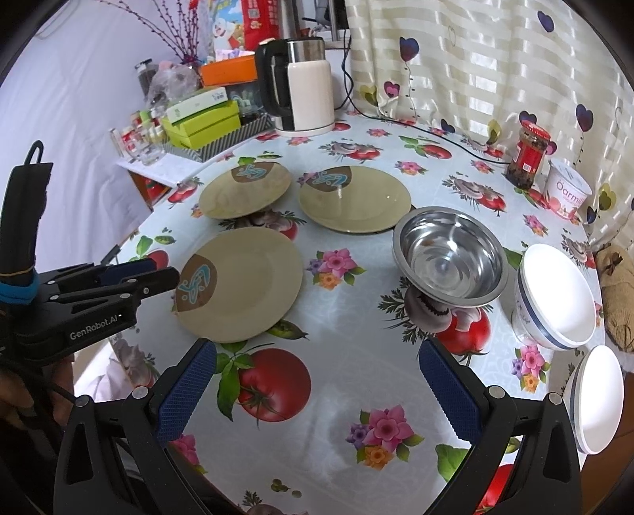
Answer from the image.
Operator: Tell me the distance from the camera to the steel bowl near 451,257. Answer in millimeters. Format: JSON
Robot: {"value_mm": 248}
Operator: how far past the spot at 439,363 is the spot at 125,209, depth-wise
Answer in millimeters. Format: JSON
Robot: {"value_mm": 776}
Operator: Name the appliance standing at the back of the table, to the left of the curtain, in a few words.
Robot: An electric kettle
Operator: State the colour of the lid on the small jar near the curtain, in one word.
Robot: Red
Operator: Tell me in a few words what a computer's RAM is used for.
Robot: Temporarily holding data in use
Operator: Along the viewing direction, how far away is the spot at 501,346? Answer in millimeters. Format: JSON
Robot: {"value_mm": 182}
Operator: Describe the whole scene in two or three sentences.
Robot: A table covered with a cloth printed with flowers and tomatoes holds several plates and bowls, with a kettle and a small jar towards the back. A patterned curtain hangs behind it, and boxes and other items are gathered on the far left side. Black gripper jaws with blue pads reach in from the bottom of the view.
